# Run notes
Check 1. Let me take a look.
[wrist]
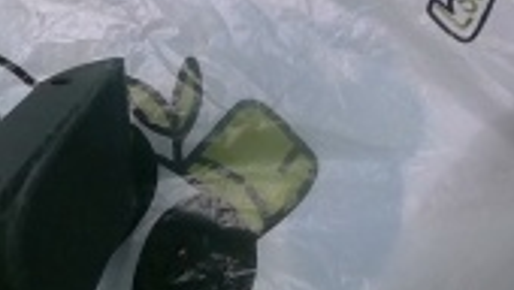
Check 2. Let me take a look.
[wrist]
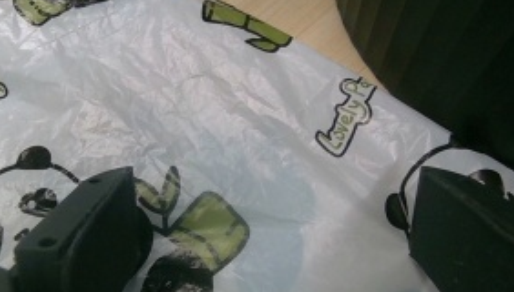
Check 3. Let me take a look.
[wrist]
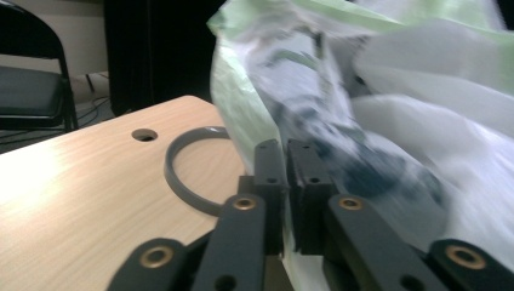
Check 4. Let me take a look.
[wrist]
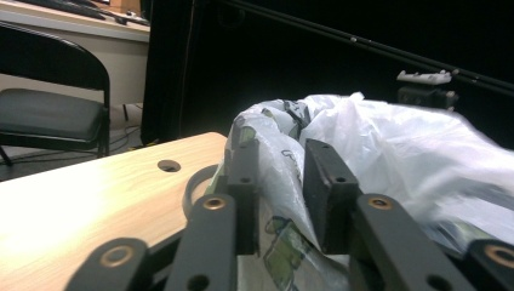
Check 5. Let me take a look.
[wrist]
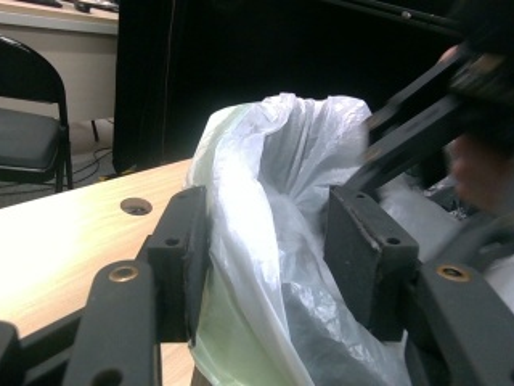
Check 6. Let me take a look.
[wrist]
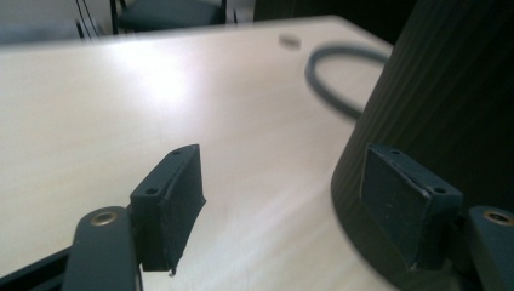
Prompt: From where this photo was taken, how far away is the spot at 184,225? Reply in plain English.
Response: I'd say 8.2 cm.

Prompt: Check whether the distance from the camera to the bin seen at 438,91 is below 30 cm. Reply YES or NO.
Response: YES

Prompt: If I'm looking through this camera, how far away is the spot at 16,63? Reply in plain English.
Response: It's 33.6 cm away.

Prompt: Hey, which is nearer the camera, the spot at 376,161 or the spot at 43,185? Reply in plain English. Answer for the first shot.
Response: It's the spot at 43,185.

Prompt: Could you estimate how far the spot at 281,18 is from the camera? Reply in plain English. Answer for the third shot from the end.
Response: The depth is 128.3 cm.

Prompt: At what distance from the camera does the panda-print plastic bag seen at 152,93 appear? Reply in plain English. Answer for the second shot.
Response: Depth: 12.3 cm.

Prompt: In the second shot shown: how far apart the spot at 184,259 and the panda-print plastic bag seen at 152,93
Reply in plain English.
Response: It comes to 5.3 cm.

